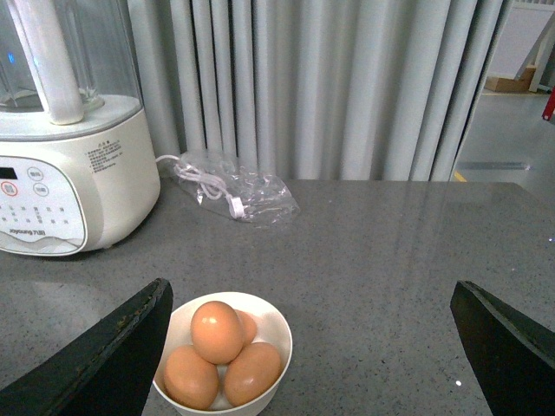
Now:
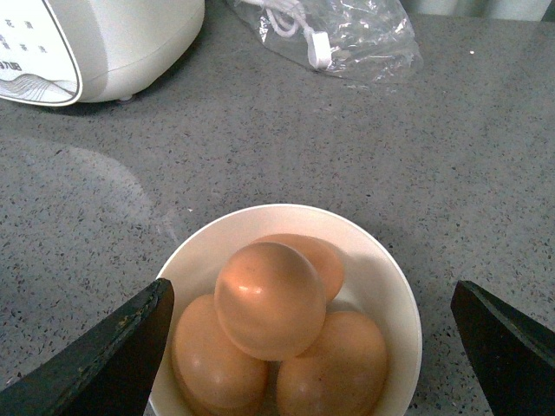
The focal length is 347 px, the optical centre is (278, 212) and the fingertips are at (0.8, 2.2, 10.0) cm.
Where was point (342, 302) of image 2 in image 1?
[256, 342]
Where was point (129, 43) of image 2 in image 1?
[118, 213]
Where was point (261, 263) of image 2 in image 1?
[212, 309]
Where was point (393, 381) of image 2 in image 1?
[281, 373]
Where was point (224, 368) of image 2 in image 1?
[195, 376]
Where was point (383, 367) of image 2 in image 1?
[277, 366]
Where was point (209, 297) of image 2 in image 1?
[184, 346]
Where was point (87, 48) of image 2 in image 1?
[94, 218]
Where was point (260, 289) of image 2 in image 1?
[212, 319]
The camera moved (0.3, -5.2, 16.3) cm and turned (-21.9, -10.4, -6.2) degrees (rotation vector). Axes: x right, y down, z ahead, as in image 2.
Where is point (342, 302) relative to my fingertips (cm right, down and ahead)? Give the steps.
Match in image 1: (256, 342)
Lens distortion: small
With the camera's turn undone = (256, 342) rotated by (21.9, 10.4, 6.2) degrees = (313, 204)
Shift in y = 204 - 302 = -98 px
Pixels from centre = 204 - 212 = -8 px
Depth = (focal length * move down - pixels from centre * move ahead) / shift = (347 * (-5.2) - (-8) * 16.3) / (-98) = (-1804.4 - (-130.4)) / (-98) = -1674 / (-98) = 17.1 cm
Right of the camera = (x - centre x) * depth / focal length = (342 - 278) * 17.1 / 347 = 3.2 cm
Down from the camera = (y - centre y) * depth / focal length = (302 - 212) * 17.1 / 347 = 4.4 cm
From the fingertips = (right, down, depth) - fingertips = (3.2, 4.4, 17.1) - (0.8, 2.2, 10.0) = (2.4, 2.2, 7.1) cm
If I closed now, would that point be between the fingertips? no
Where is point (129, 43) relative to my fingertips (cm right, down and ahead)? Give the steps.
Match in image 1: (118, 213)
Lens distortion: small
With the camera's turn undone = (118, 213) rotated by (21.9, 10.4, 6.2) degrees = (188, 63)
Shift in x = 188 - 129 = 59 px
Pixels from centre = 188 - 278 = -90 px
Depth = (focal length * move right - pixels from centre * move ahead) / shift = (347 * 0.3 - (-90) * 16.3) / 59 = (104.1 - (-1467)) / 59 = 1571.1 / 59 = 26.6 cm
Right of the camera ≈ -11.6 cm
Down from the camera ≈ -13.1 cm
From the fingertips = (right, down, depth) - fingertips = (-11.6, -13.1, 26.6) - (0.8, 2.2, 10.0) = (-12.4, -15.3, 16.6) cm
If I closed now, would that point be between the fingertips? no
